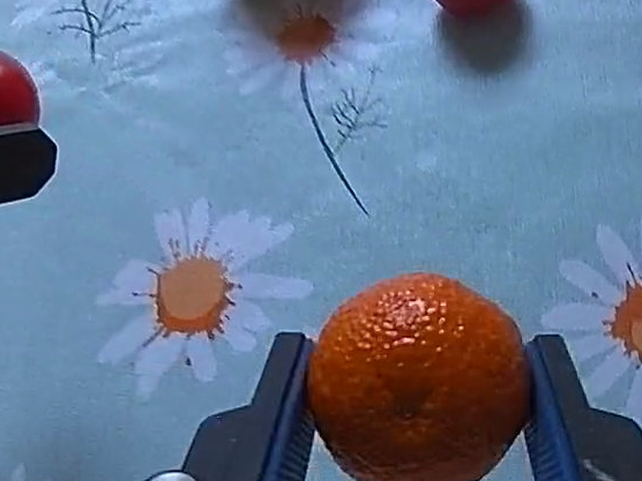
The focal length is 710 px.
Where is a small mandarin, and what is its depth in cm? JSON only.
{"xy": [418, 382], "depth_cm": 9.9}
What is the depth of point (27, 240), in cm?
22.3
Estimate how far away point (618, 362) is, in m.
0.181
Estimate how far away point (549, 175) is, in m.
0.214
